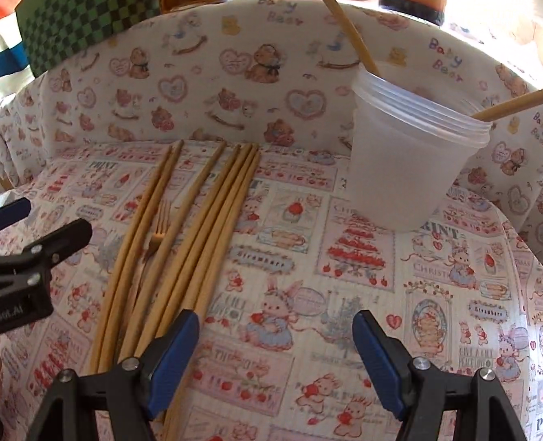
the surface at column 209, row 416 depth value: 95 mm
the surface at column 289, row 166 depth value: 221 mm
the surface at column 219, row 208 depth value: 187 mm
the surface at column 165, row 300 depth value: 134 mm
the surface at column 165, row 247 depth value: 160 mm
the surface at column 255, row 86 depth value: 199 mm
